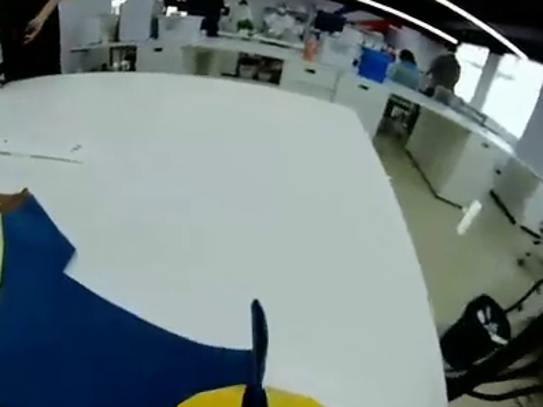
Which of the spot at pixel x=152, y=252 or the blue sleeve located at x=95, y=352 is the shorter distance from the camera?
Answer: The blue sleeve located at x=95, y=352.
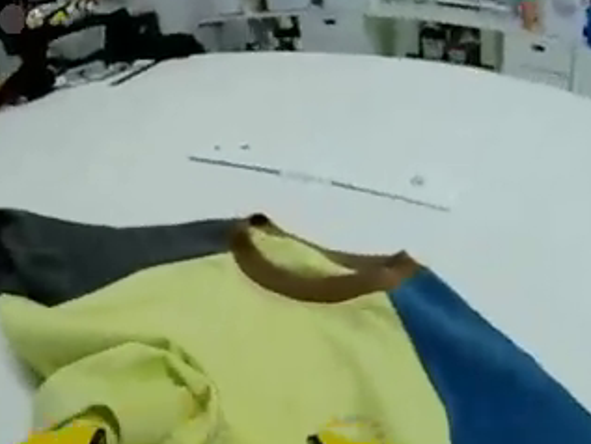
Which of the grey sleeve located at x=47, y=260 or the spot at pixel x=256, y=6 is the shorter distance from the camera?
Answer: The grey sleeve located at x=47, y=260.
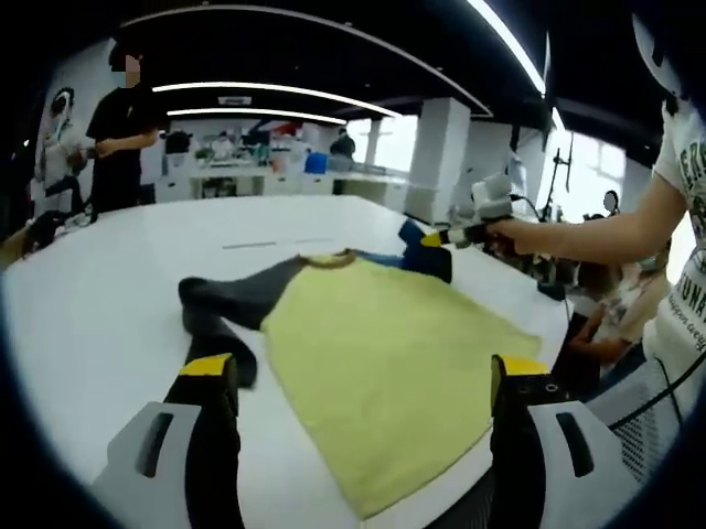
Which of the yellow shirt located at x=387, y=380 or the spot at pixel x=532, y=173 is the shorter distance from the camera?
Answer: The yellow shirt located at x=387, y=380.
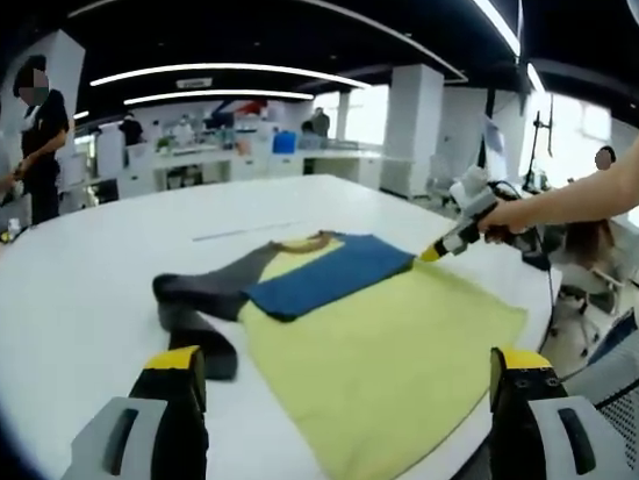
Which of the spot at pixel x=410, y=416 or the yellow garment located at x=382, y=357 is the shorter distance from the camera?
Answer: The spot at pixel x=410, y=416.
